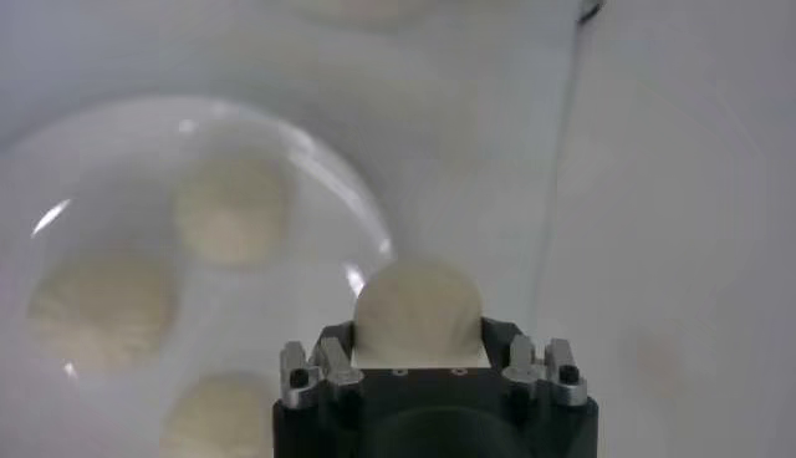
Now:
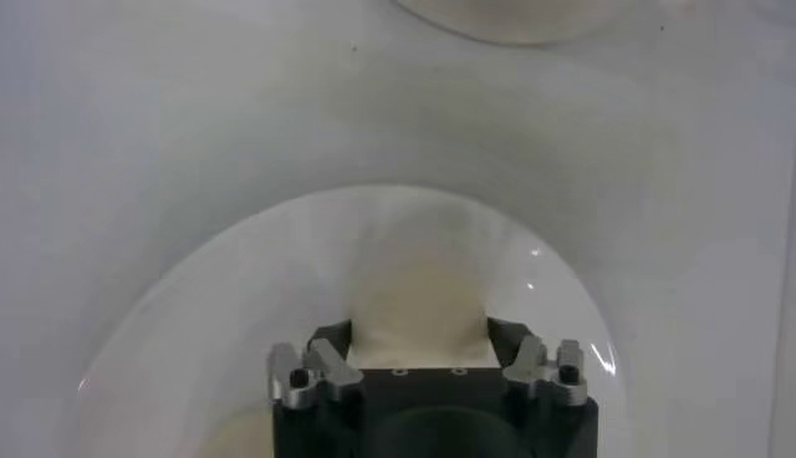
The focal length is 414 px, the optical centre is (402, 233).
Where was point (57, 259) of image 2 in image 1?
out of view
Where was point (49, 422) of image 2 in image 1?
out of view
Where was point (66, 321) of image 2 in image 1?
out of view
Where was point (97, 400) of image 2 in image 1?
out of view
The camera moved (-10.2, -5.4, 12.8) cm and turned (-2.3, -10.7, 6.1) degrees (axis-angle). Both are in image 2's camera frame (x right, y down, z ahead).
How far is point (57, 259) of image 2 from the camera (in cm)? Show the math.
Same point in image 1: out of view, so can't triangulate
Estimated depth: about 19.9 cm
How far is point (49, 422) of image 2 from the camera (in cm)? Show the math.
Same point in image 1: out of view, so can't triangulate
Estimated depth: about 19.8 cm
